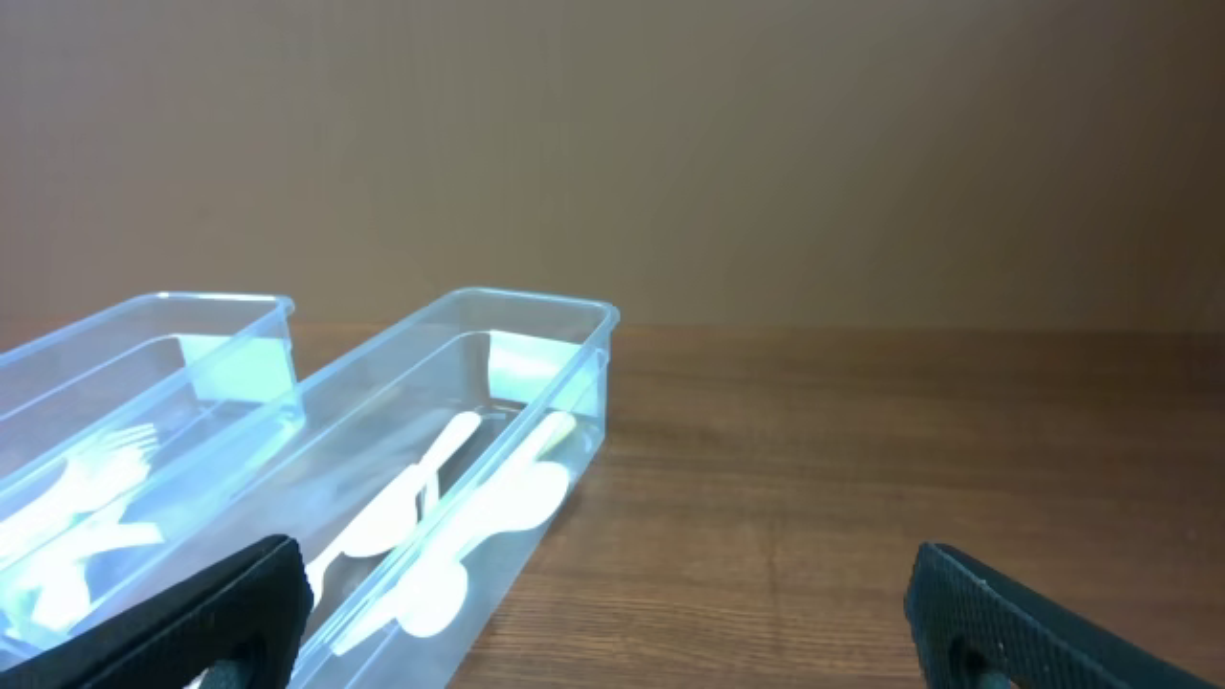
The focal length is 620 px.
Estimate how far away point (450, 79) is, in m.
0.531
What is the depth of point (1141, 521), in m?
0.362
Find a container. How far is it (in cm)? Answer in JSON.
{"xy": [494, 355], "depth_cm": 46.6}
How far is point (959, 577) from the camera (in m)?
0.082
